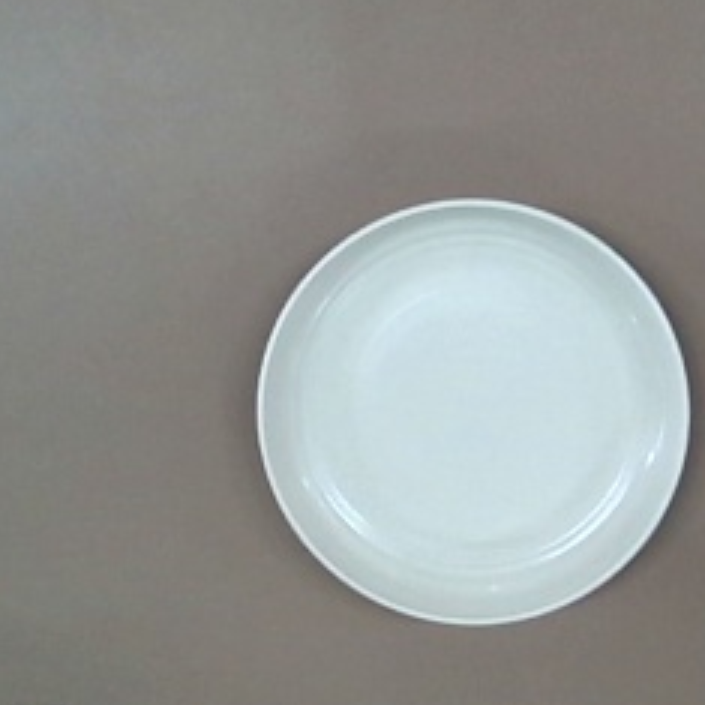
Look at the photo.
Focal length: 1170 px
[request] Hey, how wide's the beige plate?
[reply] ~20.0 centimetres
